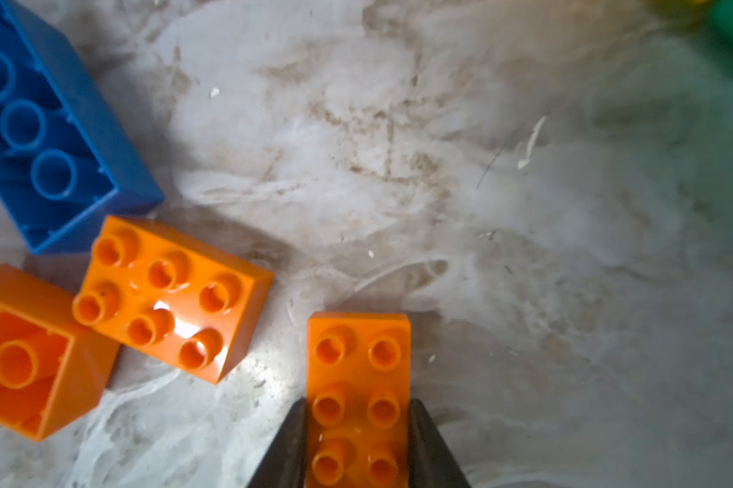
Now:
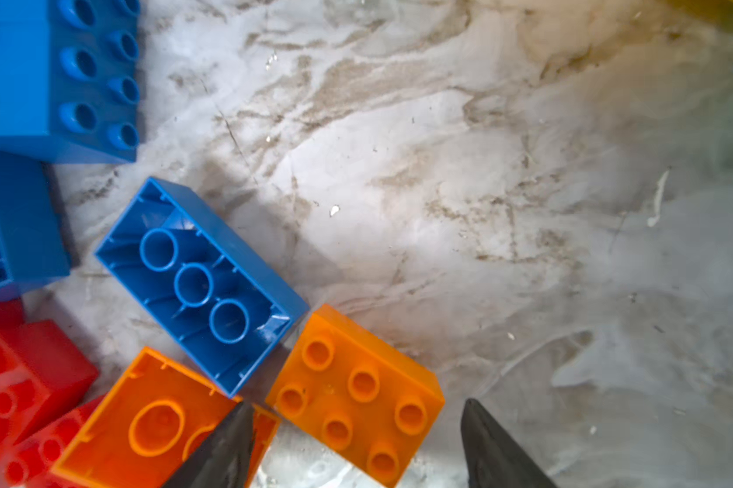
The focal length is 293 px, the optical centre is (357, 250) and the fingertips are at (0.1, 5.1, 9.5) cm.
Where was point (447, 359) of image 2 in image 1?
[304, 267]
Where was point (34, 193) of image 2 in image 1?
out of view
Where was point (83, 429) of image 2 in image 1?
out of view
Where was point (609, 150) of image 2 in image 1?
[495, 84]
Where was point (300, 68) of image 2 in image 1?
out of view
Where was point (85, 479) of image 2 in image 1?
out of view
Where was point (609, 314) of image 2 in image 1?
[466, 248]
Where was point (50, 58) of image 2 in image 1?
out of view
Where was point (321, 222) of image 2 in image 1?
[199, 102]
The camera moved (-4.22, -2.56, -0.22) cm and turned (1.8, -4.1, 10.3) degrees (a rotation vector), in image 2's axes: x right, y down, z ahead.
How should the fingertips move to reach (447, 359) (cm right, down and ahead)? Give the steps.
Same point in image 1: (304, 267)
Lens distortion: small
Corrected for the turn = (304, 267) rotated by (-1.8, 4.1, -10.3) degrees = (330, 283)
Parallax in x = 330 - 447 = -117 px
Pixels from centre = 330 - 357 = -27 px
Depth = (focal length * move right - pixels from centre * move ahead) / parallax = (293 * (-4.22) - (-27) * (-0.22)) / (-117) = (-1236.46 - 5.94) / (-117) = -1242.4 / (-117) = 10.6 cm
Right of the camera: about 3.3 cm
Down from the camera: about 3.7 cm
Offset = (right, down, depth) - fingertips = (3.3, 3.7, 10.6) - (0.1, 5.1, 9.5) = (3.2, -1.4, 1.1) cm
Would closing now pinch that exact spot? no
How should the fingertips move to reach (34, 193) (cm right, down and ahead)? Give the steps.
Same point in image 1: out of view, so can't triangulate
Depth: about 11.4 cm
Right of the camera = (x - centre x) * depth / focal length = (34 - 357) * 11.4 / 293 = -12.6 cm
Down from the camera = (y - centre y) * depth / focal length = (193 - 250) * 11.4 / 293 = -2.2 cm
Offset = (right, down, depth) - fingertips = (-12.6, -2.2, 11.4) - (0.1, 5.1, 9.5) = (-12.7, -7.3, 1.9) cm
Would closing now pinch that exact spot? no
